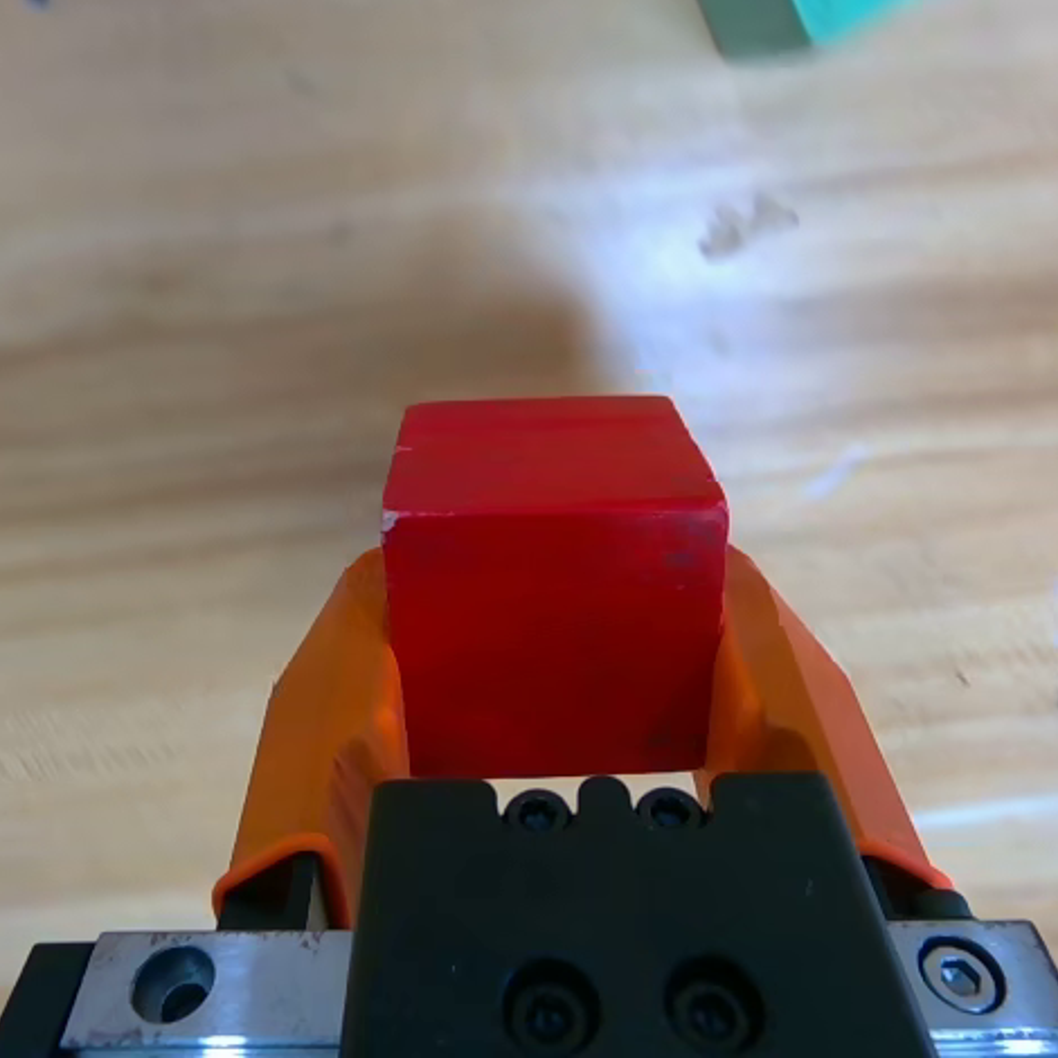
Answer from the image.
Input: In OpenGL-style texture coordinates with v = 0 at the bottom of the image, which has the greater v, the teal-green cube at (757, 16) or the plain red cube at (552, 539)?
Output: the teal-green cube
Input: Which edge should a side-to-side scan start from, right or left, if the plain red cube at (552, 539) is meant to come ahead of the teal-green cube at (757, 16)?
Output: left
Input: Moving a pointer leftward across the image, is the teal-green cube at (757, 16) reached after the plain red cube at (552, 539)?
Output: no
